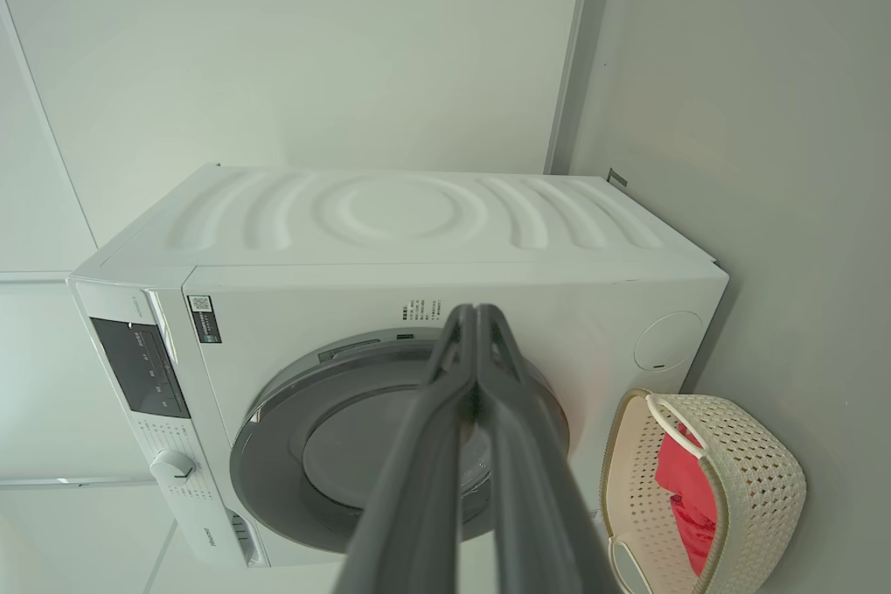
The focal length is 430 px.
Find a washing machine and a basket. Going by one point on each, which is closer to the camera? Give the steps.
Washing machine: at (268, 295), depth ≈ 47.4 cm
Basket: at (754, 472), depth ≈ 41.6 cm
Compare the depths: 41.6 < 47.4
Closer to the camera: basket
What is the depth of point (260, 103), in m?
0.871
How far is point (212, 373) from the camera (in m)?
0.527
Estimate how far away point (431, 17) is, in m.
0.820
